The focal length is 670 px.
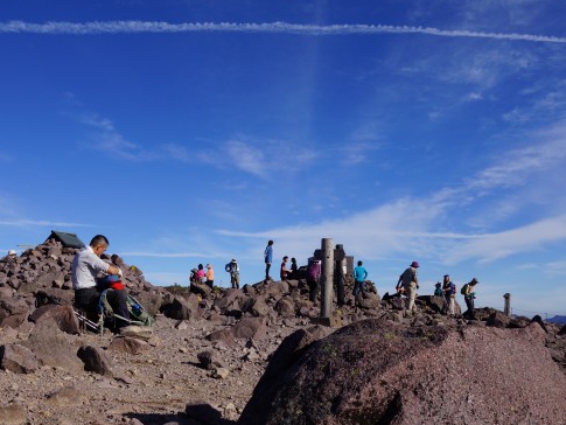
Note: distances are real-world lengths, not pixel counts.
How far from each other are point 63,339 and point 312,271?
1436 cm

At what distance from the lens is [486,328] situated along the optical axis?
19.8ft

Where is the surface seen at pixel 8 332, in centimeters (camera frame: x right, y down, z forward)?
(-477, 208, 1182)

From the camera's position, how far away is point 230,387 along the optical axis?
33.8 ft

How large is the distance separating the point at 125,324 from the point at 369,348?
849 cm

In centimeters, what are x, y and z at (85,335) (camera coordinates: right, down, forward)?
(-359, 224, 1235)

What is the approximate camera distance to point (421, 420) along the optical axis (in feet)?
16.7

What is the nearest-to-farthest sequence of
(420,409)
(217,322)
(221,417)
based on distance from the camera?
(420,409) → (221,417) → (217,322)

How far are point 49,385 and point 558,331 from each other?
22.3 metres

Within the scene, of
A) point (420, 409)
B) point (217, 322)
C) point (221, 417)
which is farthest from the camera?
point (217, 322)

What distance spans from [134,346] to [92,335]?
1208 mm

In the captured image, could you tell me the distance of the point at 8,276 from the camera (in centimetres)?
2222

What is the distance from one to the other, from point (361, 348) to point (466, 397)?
2.96 ft

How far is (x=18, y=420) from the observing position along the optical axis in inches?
261

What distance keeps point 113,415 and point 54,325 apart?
3193 mm

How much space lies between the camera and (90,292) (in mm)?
12566

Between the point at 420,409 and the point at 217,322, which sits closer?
the point at 420,409

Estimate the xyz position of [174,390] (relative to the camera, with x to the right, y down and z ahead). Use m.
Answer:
(-1.51, 2.47, 9.42)

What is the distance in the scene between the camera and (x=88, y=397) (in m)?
7.99

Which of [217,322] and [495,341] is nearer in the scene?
[495,341]

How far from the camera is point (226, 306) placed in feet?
65.4

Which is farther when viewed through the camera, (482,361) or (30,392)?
(30,392)

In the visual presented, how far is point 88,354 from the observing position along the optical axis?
9.36 m
